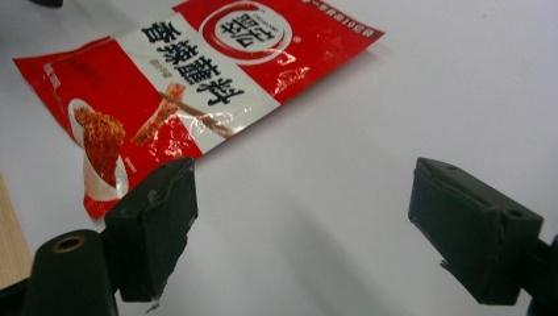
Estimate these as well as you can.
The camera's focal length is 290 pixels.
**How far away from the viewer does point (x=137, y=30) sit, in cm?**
22.7cm.

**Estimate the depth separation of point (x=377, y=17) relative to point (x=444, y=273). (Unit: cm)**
10.9cm.

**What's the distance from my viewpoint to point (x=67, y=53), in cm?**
21.7cm.

